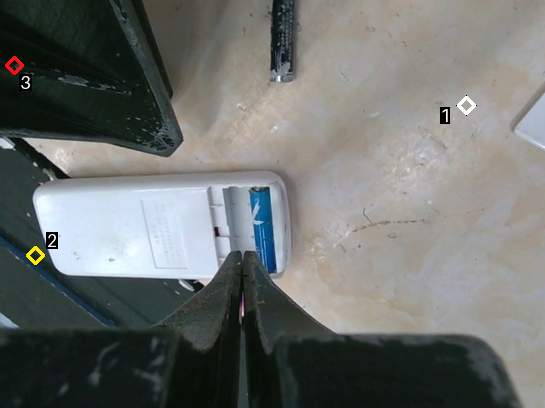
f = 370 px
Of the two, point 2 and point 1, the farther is point 2.
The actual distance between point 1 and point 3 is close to six inches.
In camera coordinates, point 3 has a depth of four inches.
